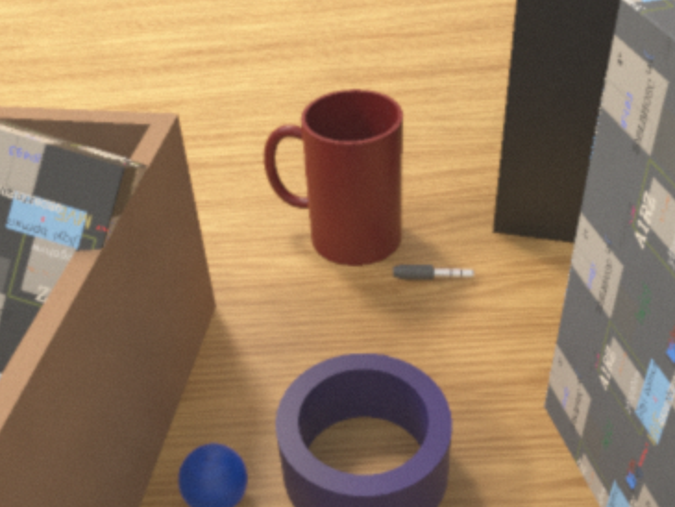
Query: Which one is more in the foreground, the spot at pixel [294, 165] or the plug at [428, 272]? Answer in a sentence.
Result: It looks like the plug at [428, 272] is nearer.
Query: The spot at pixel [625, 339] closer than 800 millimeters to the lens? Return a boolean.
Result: True
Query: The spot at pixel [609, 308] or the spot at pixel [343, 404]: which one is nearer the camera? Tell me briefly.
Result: Going with the spot at pixel [609, 308].
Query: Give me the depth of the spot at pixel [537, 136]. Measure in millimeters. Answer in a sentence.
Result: It's roughly 611 millimeters from the lens.
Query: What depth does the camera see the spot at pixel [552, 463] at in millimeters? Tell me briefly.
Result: About 514 millimeters from the camera.
